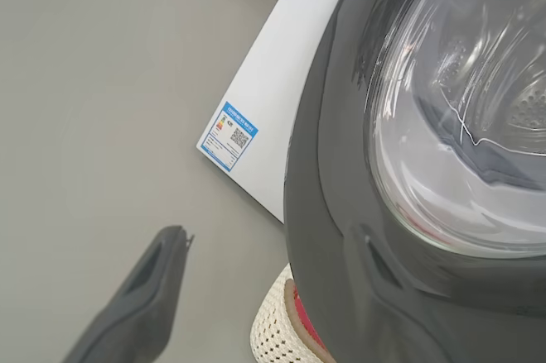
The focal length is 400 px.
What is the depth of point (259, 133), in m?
0.588
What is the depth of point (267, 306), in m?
0.556
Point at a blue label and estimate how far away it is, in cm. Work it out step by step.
Location: (229, 136)
Edge pixels: (211, 125), (245, 149)
Span in the image = √((245 − 211)² + (149 − 125)²) = 42 px
Actual span ≈ 6.4 cm
Depth = focal length × actual span / span in the image = 400 × 6.4 / 42 = 61.0 cm
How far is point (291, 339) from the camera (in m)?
0.501
